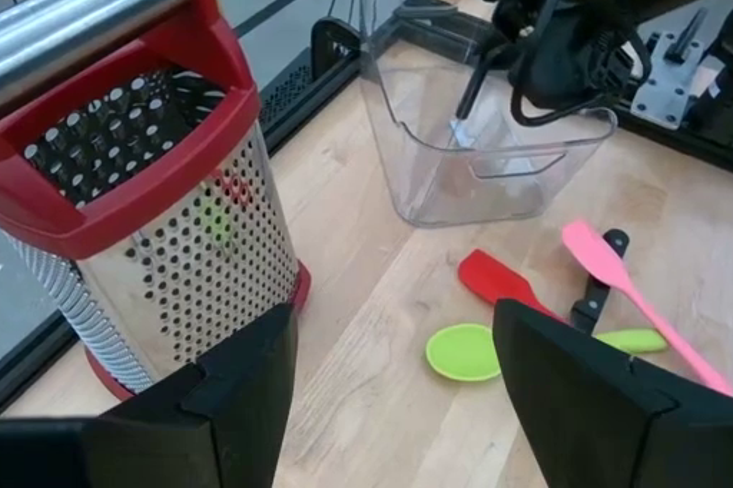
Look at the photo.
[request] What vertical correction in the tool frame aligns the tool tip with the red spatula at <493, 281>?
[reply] Down: 11.3 cm
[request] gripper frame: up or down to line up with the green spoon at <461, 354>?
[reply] Down
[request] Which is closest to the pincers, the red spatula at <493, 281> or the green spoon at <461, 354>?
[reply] The green spoon
